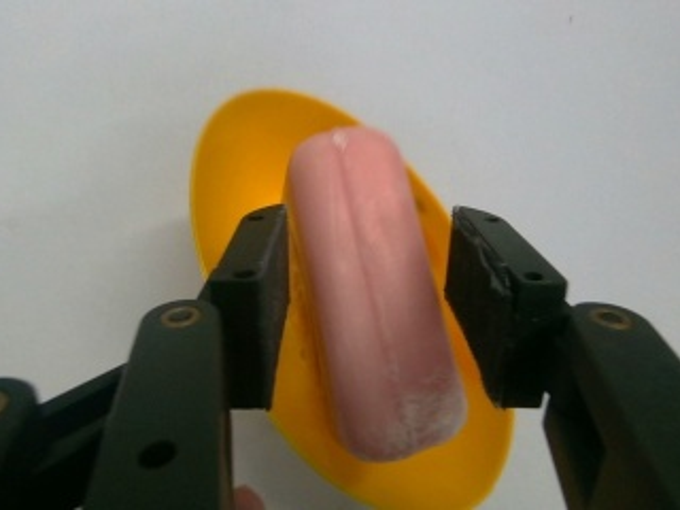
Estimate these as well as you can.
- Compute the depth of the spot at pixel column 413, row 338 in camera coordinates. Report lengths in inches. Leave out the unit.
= 4.2
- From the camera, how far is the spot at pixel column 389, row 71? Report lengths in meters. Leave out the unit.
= 0.217
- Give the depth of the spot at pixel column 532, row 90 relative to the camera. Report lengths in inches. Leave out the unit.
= 9.1
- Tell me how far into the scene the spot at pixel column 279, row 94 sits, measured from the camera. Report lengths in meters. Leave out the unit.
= 0.142
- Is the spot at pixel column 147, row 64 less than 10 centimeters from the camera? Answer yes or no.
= no
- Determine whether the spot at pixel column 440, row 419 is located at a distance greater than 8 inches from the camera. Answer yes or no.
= no
